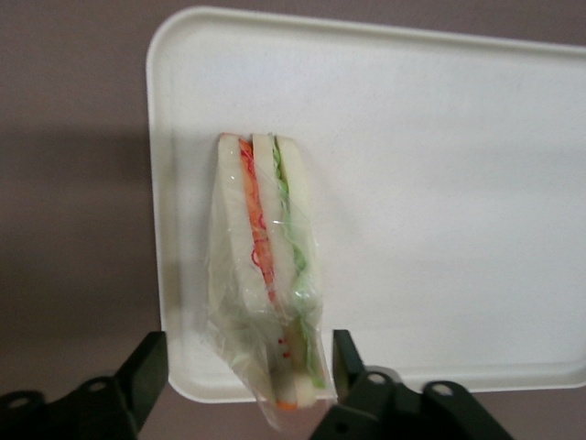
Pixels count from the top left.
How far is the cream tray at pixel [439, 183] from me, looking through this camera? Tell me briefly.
The camera is separated from the cream tray at pixel [439, 183] by 9.8 inches.

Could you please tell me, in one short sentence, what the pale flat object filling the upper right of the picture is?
It is a white rectangular tray with rounded corners.

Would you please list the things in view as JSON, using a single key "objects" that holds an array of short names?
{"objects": ["sandwich in clear wrapping", "white tray", "black gripper fingers", "brownish-grey surface"]}

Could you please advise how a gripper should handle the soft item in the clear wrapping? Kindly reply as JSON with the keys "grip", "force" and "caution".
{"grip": "close the fingers evenly on both sides of it", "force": "gentle", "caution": "avoid squashing it or tearing the wrapping"}

